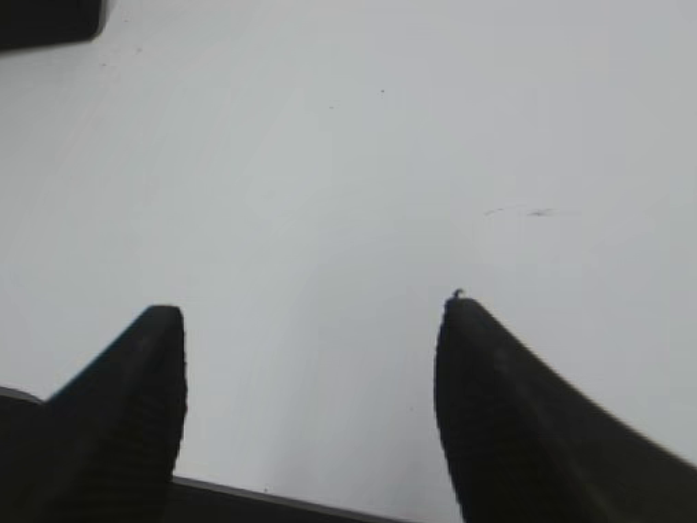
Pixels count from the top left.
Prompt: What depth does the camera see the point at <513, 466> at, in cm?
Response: 8.7 cm, roughly.

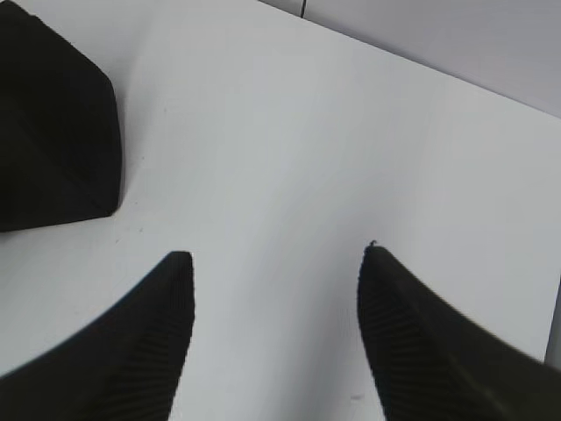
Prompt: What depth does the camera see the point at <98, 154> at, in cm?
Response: 42.2 cm, roughly.

